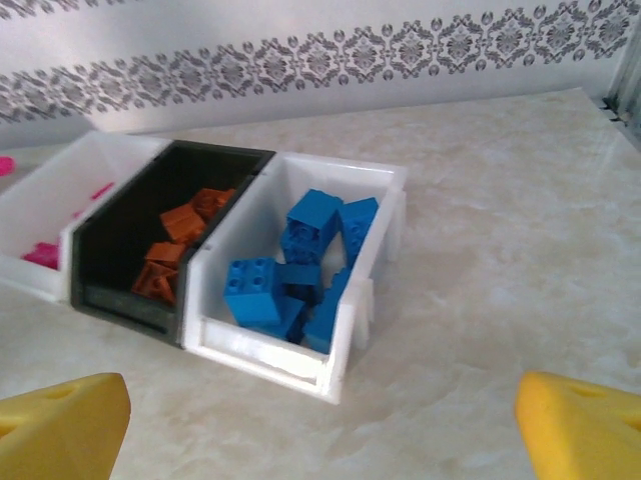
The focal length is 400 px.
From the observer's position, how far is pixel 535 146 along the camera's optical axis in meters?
0.442

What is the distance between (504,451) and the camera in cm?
23.7

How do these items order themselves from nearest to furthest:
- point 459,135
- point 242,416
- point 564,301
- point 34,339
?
1. point 242,416
2. point 564,301
3. point 34,339
4. point 459,135

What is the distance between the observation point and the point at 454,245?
1.168 ft

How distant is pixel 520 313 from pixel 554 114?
0.310 meters

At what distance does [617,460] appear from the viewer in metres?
0.064

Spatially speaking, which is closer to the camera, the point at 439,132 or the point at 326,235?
the point at 326,235

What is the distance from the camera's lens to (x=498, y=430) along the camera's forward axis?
0.806ft

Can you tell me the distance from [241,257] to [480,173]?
0.272 meters

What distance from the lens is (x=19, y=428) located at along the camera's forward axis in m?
0.066

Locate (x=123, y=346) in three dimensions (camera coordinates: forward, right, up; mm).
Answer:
(328, -165, -86)

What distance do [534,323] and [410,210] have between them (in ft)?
0.512

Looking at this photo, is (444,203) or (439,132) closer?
(444,203)

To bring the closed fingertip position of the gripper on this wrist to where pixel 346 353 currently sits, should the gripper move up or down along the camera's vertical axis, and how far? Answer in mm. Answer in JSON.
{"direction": "down", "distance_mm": 31}

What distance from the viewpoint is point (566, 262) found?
1.071ft

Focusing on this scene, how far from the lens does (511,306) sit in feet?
1.001

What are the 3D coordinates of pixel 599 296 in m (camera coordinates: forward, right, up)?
(0.301, 0.215, -0.040)

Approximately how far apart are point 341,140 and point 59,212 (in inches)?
13.03

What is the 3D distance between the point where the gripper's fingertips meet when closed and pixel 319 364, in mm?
159

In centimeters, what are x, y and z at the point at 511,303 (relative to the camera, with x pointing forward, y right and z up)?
(30.7, 14.9, -4.7)

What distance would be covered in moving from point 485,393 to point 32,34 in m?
0.658

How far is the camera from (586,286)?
308mm

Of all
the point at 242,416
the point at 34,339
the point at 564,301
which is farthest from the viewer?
the point at 34,339

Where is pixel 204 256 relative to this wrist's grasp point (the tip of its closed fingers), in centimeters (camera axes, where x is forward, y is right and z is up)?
(18.3, -8.2, 2.7)

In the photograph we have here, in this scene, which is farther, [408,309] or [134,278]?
[134,278]

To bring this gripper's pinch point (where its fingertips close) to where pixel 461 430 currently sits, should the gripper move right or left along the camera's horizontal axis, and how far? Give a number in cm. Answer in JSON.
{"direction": "right", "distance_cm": 8.9}

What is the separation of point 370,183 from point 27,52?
51.9cm
